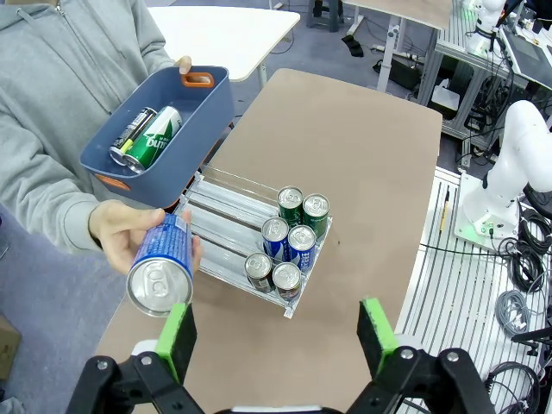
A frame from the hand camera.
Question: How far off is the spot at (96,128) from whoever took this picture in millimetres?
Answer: around 534 mm

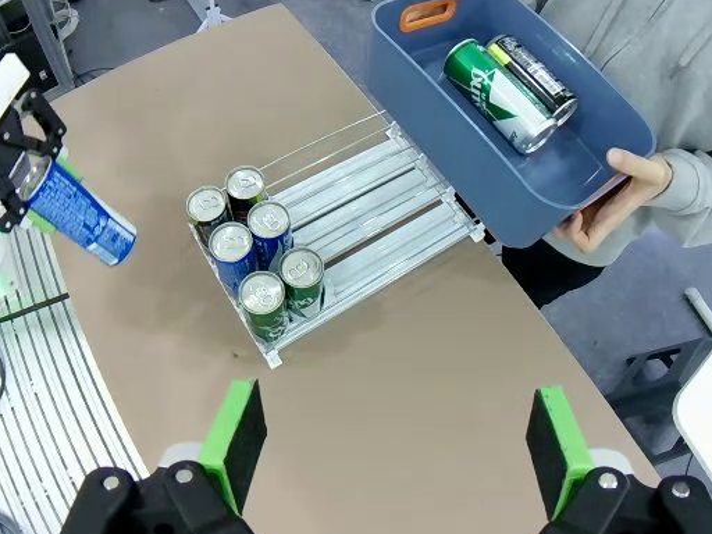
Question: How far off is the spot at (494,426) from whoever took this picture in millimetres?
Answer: around 646 mm

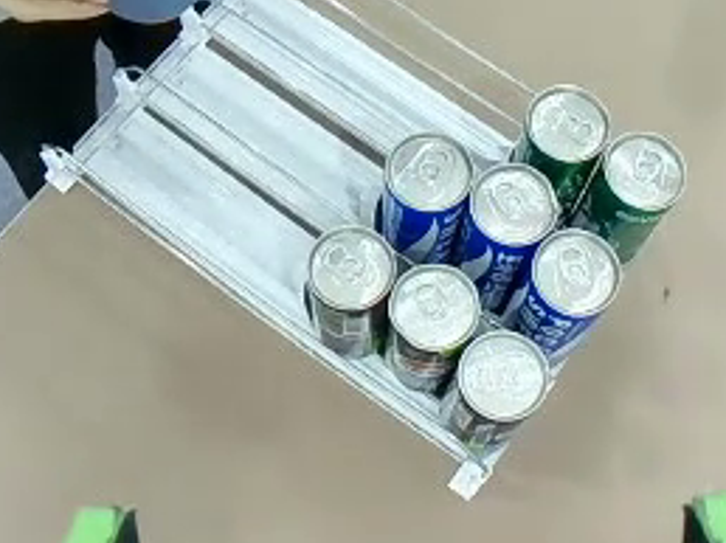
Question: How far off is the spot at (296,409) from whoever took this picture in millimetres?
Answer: around 677 mm

